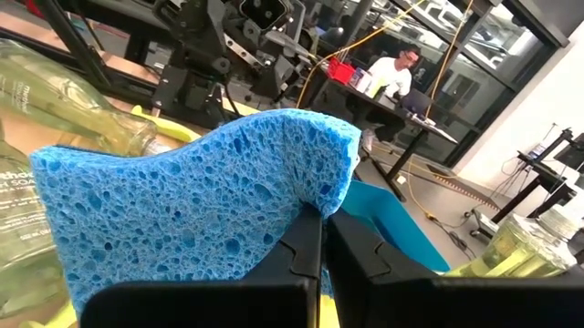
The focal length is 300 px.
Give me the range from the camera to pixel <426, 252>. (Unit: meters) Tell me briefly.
That's 0.47 m.

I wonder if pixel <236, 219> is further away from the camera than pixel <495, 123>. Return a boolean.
False

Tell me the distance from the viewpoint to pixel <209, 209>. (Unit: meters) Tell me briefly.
Estimated at 0.10 m.

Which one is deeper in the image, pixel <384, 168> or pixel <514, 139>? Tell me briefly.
That would be pixel <514, 139>.

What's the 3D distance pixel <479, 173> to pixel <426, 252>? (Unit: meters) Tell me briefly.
roughly 4.73 m

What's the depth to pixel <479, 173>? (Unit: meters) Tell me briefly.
About 4.45 m.

